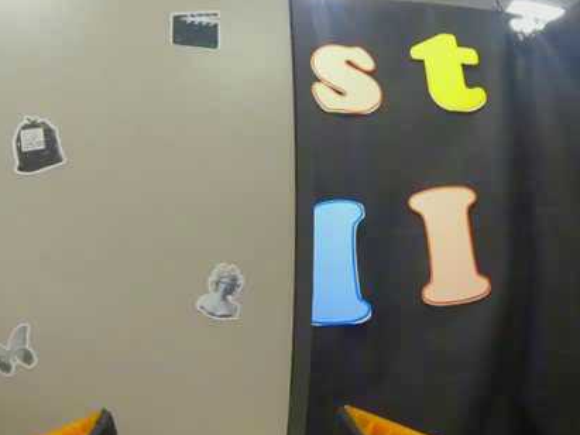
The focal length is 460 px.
Q: Is the spot at pixel [294, 173] less than 35 in away from where the picture was taken?
A: yes
Q: What distance separates the spot at pixel [377, 61] from the camera?
A: about 45.3 in
Q: What distance is the spot at pixel [146, 235] from the camera at?
A: about 13.4 in
Q: So how far is the spot at pixel [294, 173] from the spot at pixel [453, 384]?
A: about 31.6 in
Q: Which of the spot at pixel [208, 60] or the spot at pixel [453, 384] is the shorter distance from the camera?
A: the spot at pixel [208, 60]
